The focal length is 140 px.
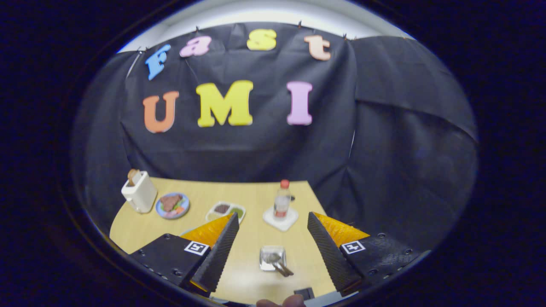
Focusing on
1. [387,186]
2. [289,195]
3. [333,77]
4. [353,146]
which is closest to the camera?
[289,195]

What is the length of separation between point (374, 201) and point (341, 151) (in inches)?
17.77

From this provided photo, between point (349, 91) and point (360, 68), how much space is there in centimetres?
27.3

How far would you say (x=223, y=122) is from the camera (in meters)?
0.683

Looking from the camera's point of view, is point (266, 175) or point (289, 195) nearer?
point (289, 195)

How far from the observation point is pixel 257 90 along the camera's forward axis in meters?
0.643

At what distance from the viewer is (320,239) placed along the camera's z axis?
99mm

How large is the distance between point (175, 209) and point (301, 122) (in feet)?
2.788

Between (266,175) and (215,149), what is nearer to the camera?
(215,149)

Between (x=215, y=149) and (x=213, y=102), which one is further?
(x=215, y=149)

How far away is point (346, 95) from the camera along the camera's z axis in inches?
28.12

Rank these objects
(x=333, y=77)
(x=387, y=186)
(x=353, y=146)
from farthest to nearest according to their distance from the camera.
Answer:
(x=353, y=146)
(x=333, y=77)
(x=387, y=186)

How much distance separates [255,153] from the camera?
79.2cm

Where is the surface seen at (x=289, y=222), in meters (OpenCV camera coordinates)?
(0.052, 0.318, 0.505)

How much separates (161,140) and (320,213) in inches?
40.81

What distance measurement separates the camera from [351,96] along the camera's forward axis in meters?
0.716

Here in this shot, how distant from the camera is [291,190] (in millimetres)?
743

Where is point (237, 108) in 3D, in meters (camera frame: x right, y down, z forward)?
(-0.209, -0.285, 0.667)

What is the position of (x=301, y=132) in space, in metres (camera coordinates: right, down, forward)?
(0.146, -0.158, 0.787)

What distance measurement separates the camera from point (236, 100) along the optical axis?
648 mm

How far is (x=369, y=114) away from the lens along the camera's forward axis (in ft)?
2.250

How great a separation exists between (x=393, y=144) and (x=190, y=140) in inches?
45.72

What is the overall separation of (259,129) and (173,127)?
20.89 inches
